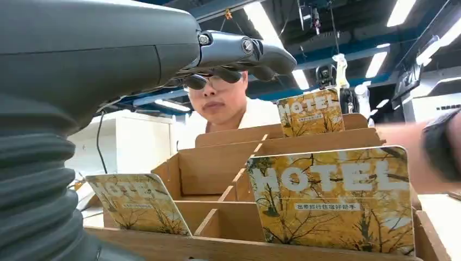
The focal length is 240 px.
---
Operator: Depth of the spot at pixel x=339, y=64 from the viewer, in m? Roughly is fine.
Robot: Approximately 1.8 m.
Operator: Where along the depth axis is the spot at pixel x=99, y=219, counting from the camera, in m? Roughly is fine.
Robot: Approximately 0.5 m.
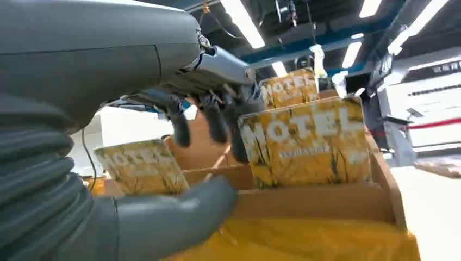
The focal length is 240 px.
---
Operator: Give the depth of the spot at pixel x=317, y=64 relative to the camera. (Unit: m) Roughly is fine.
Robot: Approximately 1.8 m.
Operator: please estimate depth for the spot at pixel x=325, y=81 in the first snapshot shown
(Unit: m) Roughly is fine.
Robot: Approximately 1.9 m.
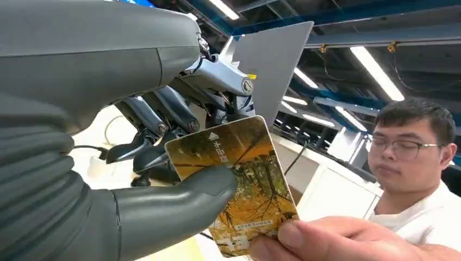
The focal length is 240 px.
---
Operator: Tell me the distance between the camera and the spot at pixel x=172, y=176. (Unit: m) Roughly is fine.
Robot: Approximately 0.6 m.
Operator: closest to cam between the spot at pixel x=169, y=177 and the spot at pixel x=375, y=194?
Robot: The spot at pixel x=375, y=194.
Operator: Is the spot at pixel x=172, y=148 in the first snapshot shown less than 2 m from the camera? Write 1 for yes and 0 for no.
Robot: 1
